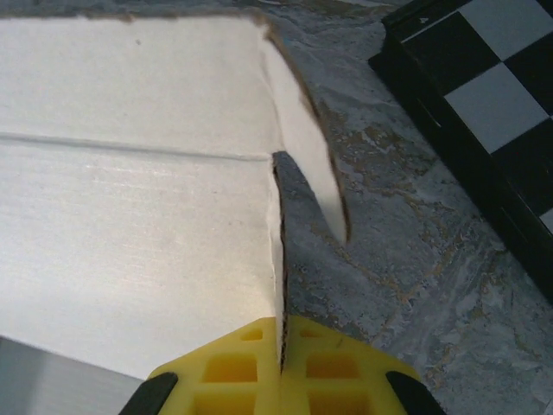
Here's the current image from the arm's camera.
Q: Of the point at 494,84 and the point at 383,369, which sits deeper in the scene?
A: the point at 494,84
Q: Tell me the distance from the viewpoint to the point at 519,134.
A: 0.179 meters
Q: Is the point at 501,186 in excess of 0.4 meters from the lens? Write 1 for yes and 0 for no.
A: 0
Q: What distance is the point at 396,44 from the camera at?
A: 0.197 meters
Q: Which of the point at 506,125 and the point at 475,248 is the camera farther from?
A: the point at 475,248
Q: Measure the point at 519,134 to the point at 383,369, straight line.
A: 0.174 meters
